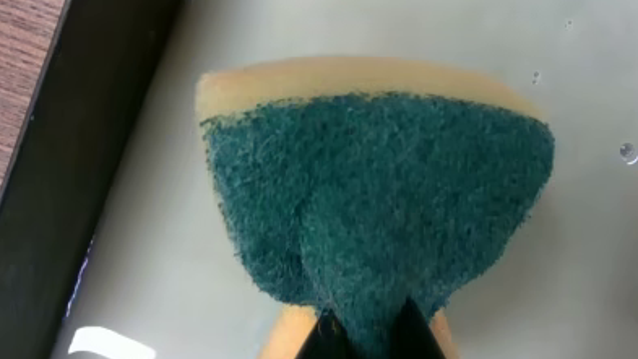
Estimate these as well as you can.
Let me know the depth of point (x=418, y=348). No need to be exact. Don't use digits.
Three inches

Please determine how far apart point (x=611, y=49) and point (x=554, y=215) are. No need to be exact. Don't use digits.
Two inches

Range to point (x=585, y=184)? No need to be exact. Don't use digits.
Six inches

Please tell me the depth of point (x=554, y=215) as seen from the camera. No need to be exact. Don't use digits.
Six inches

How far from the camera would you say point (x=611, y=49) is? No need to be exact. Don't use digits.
Five inches

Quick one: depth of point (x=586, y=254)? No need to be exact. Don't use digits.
Six inches

